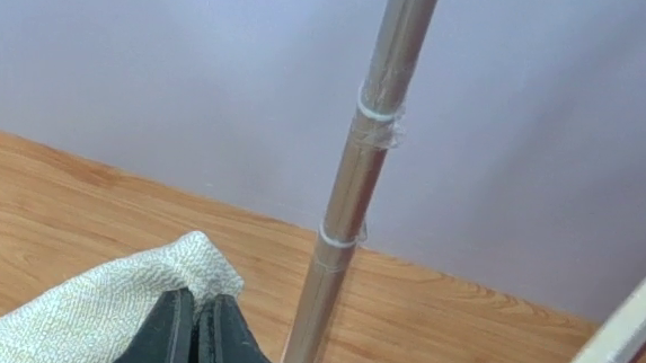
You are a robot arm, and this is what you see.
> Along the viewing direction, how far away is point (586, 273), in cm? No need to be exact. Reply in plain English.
From where the picture was taken, point (586, 273) is about 69 centimetres away.
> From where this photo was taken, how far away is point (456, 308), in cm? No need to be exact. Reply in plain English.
Relative to the camera, point (456, 308) sits at a depth of 72 centimetres.
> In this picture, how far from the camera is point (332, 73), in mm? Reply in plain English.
The estimated depth of point (332, 73) from the camera is 617 millimetres.
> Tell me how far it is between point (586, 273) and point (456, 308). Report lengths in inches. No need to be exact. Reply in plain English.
Point (586, 273) and point (456, 308) sit about 5 inches from each other.
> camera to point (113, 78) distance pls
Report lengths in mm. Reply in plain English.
In this image, the depth of point (113, 78) is roughly 698 millimetres.
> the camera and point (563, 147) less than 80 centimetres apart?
Yes
